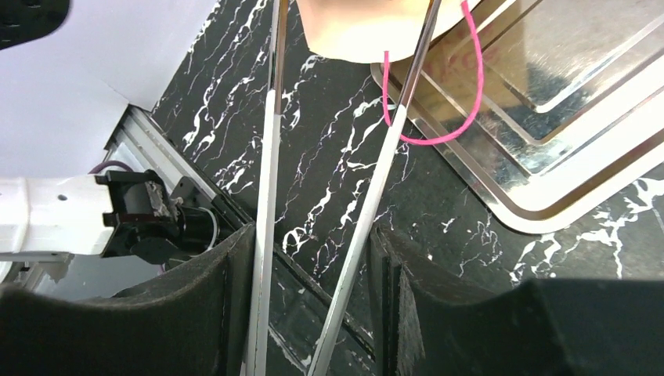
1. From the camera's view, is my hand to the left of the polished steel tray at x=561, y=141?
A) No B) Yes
B) Yes
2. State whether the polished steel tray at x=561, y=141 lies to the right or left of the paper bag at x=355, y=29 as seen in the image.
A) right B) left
A) right
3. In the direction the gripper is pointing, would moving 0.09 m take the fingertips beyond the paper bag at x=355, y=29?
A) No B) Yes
A) No
